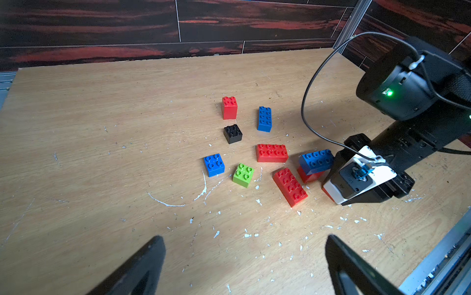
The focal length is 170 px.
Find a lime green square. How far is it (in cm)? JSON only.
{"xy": [244, 173], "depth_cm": 30.8}
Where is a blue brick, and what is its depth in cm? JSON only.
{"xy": [316, 162], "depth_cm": 30.1}
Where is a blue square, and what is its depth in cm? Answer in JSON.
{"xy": [213, 161], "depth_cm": 31.1}
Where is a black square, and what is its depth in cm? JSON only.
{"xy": [233, 133], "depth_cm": 35.7}
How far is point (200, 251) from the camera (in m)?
0.24
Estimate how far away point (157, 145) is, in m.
0.33
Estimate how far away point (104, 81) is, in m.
0.42
